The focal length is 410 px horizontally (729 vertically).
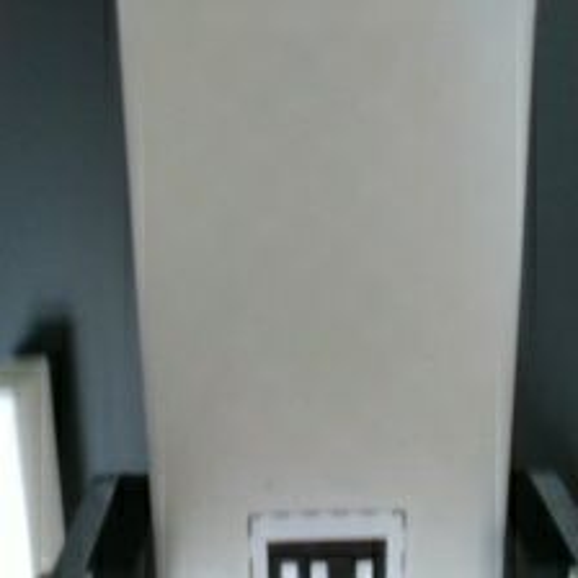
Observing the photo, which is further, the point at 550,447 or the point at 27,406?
the point at 550,447

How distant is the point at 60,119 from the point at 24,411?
89 millimetres

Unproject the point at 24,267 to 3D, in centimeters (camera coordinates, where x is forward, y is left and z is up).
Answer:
(22.1, 14.5, 0.5)

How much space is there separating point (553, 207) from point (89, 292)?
0.258m

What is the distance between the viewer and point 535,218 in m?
0.228

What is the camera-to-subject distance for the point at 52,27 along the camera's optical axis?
0.205 meters

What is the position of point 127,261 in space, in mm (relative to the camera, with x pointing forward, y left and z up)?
(225, 91, 7)

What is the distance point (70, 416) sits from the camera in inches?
9.20

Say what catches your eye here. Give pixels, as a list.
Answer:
- panel (310, 259)

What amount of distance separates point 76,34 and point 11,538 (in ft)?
0.510

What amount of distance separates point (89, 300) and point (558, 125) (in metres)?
0.262

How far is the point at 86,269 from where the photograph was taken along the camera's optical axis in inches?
8.79

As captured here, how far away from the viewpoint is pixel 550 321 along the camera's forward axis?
23.7cm

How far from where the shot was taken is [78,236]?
0.723 feet

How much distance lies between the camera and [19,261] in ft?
0.725

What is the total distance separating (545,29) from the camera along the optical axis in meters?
0.214
